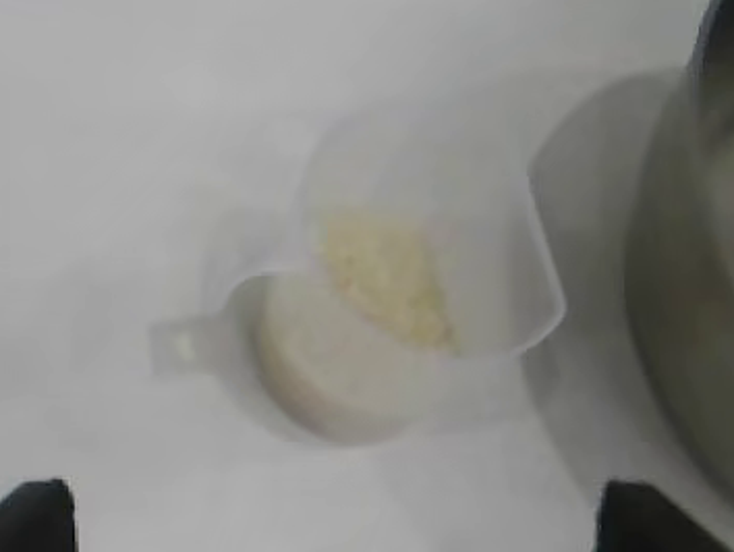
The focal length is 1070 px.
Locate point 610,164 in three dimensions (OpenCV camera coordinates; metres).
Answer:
(0.091, -0.041, 0.405)

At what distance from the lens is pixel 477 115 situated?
39.6 cm

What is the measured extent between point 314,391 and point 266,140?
0.091 metres

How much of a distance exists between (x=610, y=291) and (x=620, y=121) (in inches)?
3.15

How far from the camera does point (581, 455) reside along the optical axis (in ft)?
1.107

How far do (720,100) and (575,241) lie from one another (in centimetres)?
6.6

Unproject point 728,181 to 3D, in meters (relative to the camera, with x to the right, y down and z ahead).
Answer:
(0.127, -0.033, 0.384)

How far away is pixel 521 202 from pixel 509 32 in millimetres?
80

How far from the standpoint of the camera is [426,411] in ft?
1.072

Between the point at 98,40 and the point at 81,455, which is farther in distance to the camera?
the point at 98,40

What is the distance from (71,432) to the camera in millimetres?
286

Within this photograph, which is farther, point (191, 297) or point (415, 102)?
point (415, 102)

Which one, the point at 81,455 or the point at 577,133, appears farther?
the point at 577,133

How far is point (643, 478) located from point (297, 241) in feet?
0.436

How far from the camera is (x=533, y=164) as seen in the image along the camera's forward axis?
39.2 centimetres

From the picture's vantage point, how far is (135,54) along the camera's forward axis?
0.357 m

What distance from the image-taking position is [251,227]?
1.110ft

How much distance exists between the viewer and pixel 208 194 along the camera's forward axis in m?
0.339

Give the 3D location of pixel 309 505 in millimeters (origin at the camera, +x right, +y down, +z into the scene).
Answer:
(-16, 65, 299)

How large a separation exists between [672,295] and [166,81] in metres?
0.176

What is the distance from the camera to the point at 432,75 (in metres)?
0.398
